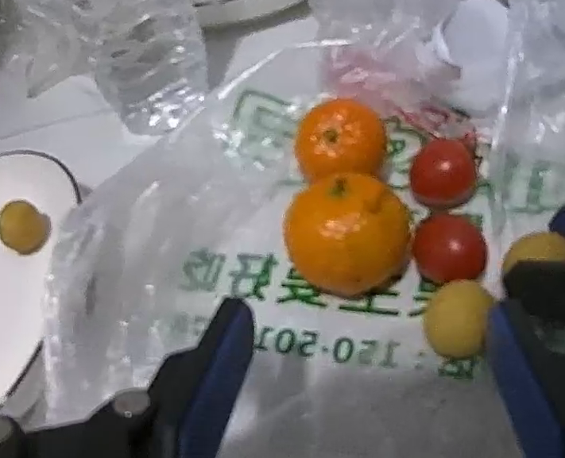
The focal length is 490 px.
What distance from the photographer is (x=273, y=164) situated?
22.5 centimetres

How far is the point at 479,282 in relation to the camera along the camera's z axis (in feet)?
0.530

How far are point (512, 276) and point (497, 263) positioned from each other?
0.130 feet

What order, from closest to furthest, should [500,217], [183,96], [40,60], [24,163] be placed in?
[500,217] < [24,163] < [183,96] < [40,60]

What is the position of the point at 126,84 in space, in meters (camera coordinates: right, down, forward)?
(-0.089, -0.078, 0.255)

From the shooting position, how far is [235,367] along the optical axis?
0.349 ft

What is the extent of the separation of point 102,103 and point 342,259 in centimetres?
24.3

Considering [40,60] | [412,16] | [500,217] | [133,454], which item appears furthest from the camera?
[40,60]

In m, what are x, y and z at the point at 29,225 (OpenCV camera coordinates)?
(-0.126, 0.001, 0.217)

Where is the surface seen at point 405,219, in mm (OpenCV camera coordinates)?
(43, -3, 166)

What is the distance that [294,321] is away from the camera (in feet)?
0.588

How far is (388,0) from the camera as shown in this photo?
0.212m

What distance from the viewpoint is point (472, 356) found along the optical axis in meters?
0.145

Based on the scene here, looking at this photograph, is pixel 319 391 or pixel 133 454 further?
pixel 319 391

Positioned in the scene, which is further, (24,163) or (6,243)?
(24,163)

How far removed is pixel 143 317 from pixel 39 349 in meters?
0.042

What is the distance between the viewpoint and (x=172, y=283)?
19.2 centimetres

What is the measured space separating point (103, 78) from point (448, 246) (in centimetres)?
20.6

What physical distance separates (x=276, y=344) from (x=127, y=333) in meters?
0.054

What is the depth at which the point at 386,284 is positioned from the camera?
18.0cm

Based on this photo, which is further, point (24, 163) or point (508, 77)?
point (24, 163)

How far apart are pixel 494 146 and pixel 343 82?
7.4cm

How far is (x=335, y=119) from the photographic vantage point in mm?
194
